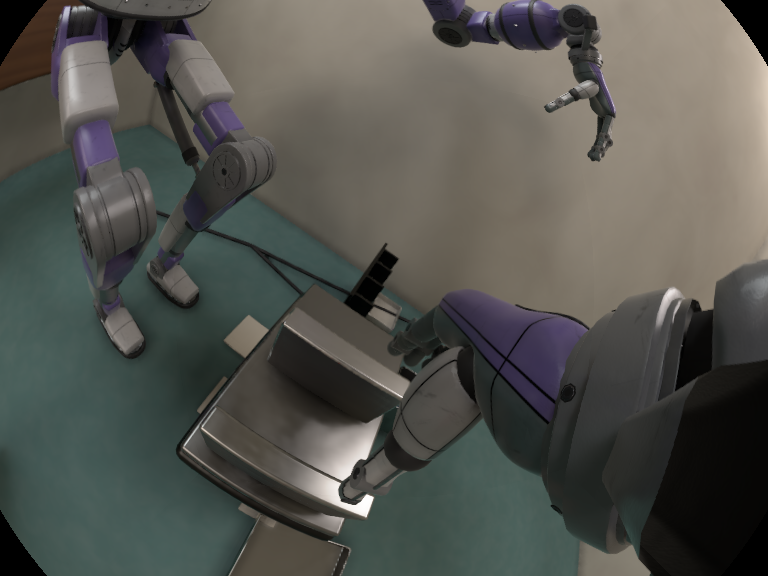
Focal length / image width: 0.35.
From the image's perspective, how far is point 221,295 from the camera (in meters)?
0.642

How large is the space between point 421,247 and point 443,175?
0.264 meters

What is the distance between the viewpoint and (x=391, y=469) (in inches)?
3.87

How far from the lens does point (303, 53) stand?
63.2 cm

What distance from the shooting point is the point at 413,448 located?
88mm

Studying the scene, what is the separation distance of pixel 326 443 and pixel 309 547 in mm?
381

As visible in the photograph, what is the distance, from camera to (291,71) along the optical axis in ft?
2.222

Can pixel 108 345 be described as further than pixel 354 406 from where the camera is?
Yes

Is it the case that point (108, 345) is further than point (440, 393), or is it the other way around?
point (108, 345)

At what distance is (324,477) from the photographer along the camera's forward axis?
15.6cm

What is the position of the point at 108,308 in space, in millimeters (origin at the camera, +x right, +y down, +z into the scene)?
(-534, 40, 319)

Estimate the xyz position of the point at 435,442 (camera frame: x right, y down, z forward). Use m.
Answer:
(0.019, 0.056, 0.084)

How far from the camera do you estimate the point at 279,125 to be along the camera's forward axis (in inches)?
31.56

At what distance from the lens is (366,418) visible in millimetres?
280

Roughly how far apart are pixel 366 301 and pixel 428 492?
0.542 meters

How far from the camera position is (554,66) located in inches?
18.49

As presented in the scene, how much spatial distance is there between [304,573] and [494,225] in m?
1.058

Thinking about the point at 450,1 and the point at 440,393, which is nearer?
the point at 440,393

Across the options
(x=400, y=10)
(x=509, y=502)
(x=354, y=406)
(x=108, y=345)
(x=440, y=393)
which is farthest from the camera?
(x=509, y=502)

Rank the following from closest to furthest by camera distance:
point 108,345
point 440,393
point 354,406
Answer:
point 440,393, point 354,406, point 108,345

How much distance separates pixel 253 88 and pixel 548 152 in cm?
105.8

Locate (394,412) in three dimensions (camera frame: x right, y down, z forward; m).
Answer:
(0.024, 0.284, 0.564)

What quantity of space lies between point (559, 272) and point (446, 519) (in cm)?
86.8
